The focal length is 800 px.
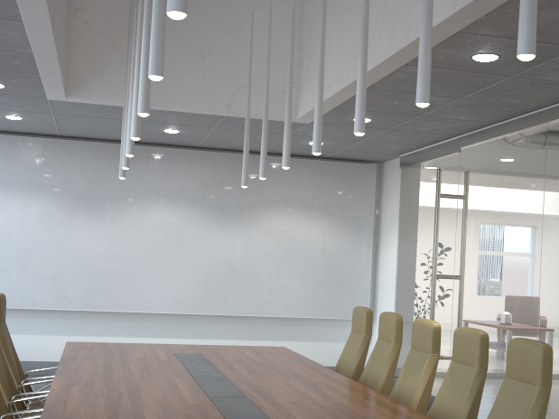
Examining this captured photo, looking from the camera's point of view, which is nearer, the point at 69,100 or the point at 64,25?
the point at 64,25

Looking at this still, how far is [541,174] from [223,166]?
17.7 ft

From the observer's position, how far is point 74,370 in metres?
6.15

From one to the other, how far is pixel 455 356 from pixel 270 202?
6841 millimetres

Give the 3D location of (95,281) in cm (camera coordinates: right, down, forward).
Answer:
(-270, 105, 1172)

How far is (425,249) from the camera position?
10899 millimetres

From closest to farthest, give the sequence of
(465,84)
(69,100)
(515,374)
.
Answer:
(515,374) → (465,84) → (69,100)

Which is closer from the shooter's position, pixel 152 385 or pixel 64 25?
pixel 152 385

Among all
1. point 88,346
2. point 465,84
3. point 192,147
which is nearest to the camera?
point 465,84

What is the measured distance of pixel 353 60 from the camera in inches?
292

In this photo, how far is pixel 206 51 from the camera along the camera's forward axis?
9.23 metres

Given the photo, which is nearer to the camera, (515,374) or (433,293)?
(515,374)

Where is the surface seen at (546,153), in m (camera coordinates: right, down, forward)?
(2.70, -0.56, 8.10)

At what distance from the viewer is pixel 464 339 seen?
18.5 ft

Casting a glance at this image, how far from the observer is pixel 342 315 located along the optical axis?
12.5 m

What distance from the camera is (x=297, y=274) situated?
12.4 metres

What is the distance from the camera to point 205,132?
1078 centimetres

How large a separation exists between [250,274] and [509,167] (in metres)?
4.76

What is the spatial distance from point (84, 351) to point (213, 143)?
4.98 m

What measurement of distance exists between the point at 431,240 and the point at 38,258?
18.3 feet

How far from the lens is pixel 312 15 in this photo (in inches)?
356

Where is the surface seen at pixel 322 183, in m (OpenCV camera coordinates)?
(0.68, -0.40, 12.57)

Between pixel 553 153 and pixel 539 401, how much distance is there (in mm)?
3912
